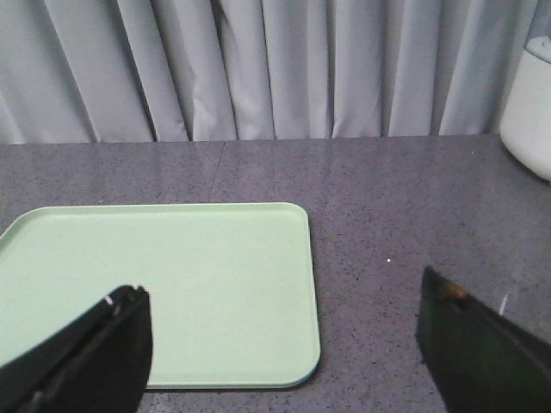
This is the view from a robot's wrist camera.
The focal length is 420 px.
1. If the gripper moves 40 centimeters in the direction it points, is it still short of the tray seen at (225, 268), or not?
no
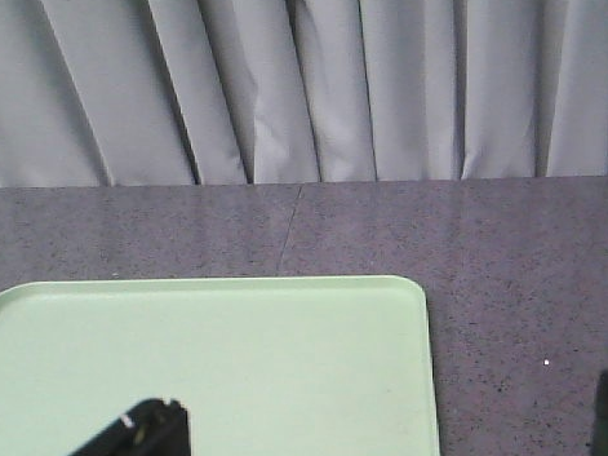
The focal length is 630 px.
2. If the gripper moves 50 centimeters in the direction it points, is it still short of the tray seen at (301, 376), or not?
no
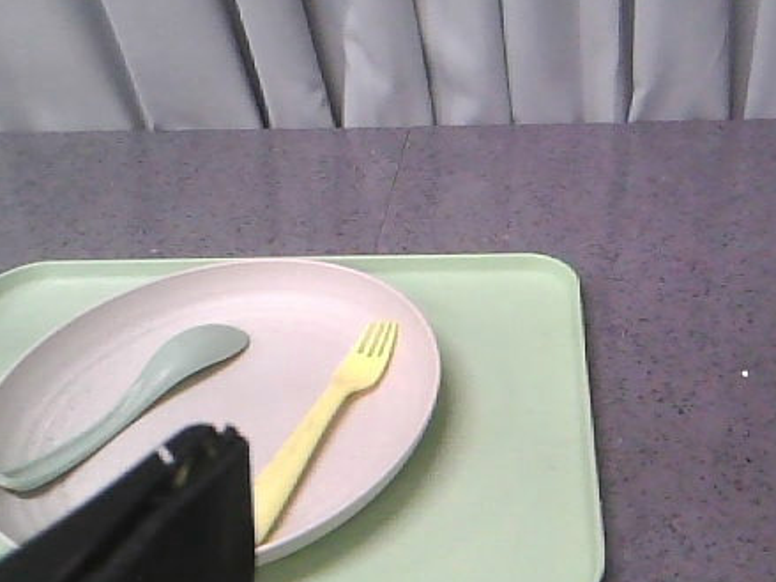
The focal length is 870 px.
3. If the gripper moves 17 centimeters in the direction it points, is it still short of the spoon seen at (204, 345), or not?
yes
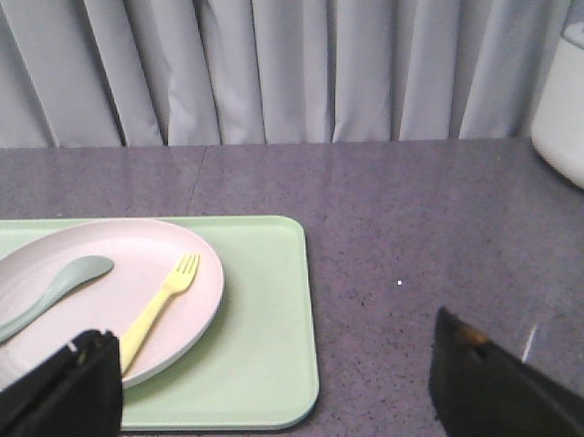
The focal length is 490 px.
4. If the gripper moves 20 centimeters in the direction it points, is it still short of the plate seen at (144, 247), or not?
yes
